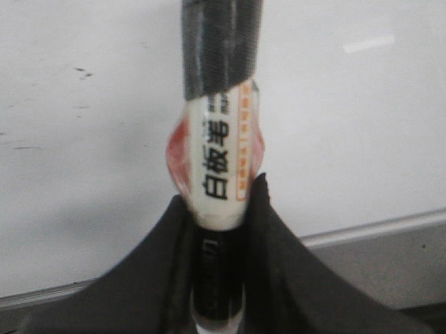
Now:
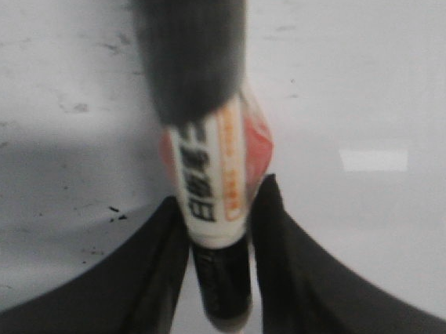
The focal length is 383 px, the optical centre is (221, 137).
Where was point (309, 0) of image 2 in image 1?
out of view
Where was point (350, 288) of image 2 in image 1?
on the gripper
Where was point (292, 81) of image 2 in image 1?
out of view
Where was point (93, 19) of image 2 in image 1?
out of view
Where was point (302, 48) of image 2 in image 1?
out of view
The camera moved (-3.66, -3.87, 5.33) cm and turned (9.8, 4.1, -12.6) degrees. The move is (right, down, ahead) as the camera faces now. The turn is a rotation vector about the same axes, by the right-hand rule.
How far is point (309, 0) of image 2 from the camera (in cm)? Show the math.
Same point in image 1: out of view, so can't triangulate
Estimated depth: about 8.8 cm
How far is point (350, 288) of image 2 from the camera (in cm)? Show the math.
Same point in image 1: it moves with the camera, so can't triangulate
Estimated depth: about 7.0 cm
